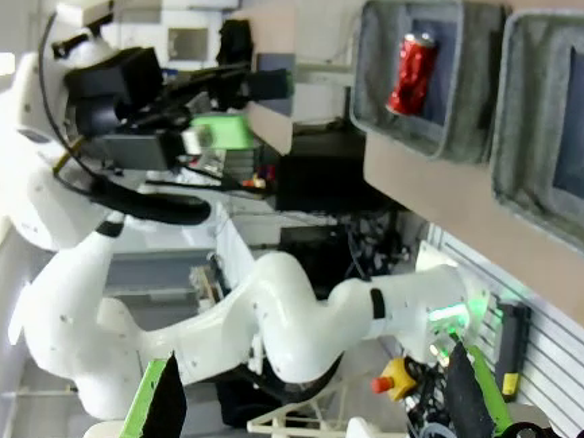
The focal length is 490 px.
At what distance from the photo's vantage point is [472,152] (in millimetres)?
628

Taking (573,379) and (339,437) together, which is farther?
(339,437)

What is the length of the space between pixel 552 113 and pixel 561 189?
0.09m

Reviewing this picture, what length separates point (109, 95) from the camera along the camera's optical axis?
0.37 meters

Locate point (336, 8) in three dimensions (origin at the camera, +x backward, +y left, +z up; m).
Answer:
(-3.135, -0.306, 1.412)

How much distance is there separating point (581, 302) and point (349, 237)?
94.58 inches

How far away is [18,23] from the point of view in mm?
4234

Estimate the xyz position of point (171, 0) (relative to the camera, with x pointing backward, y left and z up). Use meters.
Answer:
(-5.597, 1.451, 2.696)

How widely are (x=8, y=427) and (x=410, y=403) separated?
3253 millimetres

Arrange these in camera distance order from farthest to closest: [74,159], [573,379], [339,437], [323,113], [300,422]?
1. [323,113]
2. [300,422]
3. [339,437]
4. [573,379]
5. [74,159]

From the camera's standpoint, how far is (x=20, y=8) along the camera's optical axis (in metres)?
4.32

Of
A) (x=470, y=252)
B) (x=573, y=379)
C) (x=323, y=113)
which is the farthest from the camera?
(x=323, y=113)

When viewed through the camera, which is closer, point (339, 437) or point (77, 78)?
point (77, 78)

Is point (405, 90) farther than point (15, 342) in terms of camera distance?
No

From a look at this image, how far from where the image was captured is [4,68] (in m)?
3.89

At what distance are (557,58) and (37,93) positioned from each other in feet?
1.73

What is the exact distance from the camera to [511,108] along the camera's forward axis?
0.51 metres

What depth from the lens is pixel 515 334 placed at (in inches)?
29.27

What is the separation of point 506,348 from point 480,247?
21.4 centimetres

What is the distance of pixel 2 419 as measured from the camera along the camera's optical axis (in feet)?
10.06

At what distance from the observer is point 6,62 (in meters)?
3.94

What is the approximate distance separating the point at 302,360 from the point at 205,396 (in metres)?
3.34

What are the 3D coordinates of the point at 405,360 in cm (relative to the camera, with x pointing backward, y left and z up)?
(-105.6, -25.3, -31.2)
